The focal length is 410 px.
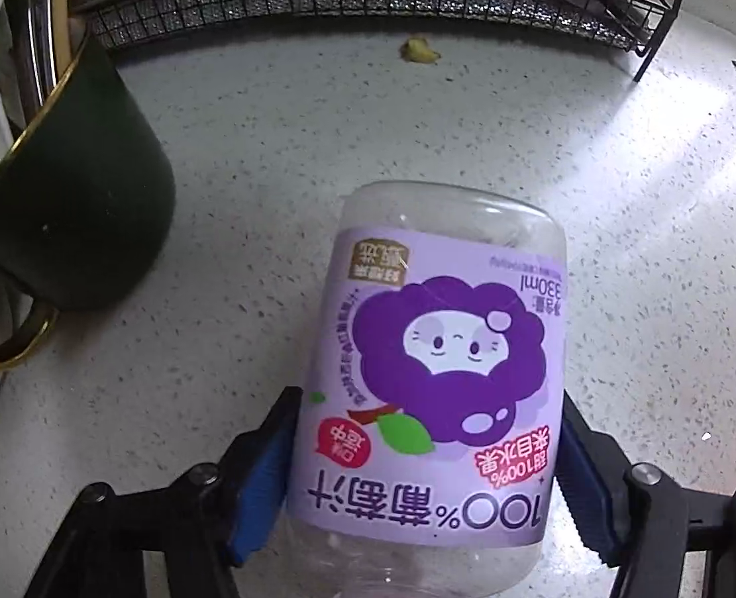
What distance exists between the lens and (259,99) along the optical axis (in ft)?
0.60

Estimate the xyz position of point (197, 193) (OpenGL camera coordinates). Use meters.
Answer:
(-0.078, 0.046, -0.168)

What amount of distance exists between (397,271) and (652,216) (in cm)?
14.5

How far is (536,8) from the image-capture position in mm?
159

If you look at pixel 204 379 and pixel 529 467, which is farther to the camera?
pixel 204 379

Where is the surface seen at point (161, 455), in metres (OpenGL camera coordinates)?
(-0.081, -0.060, -0.134)

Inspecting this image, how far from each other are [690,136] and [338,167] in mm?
203

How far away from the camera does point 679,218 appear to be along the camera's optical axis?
15.3cm

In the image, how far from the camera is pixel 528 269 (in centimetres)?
9.0

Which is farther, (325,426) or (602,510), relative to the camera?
(325,426)

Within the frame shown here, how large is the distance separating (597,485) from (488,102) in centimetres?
17.4

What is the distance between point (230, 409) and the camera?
0.457ft

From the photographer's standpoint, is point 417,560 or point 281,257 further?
point 281,257

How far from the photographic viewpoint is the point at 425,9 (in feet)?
0.54

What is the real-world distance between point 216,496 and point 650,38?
28.0 centimetres

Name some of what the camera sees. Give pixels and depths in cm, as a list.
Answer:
- desk (648, 212): 15.5 cm
- dark green mug (78, 212): 10.9 cm
- empty grape juice bottle (426, 404): 8.1 cm

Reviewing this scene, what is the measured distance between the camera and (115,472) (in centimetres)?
13.2

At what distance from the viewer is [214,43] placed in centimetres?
20.3
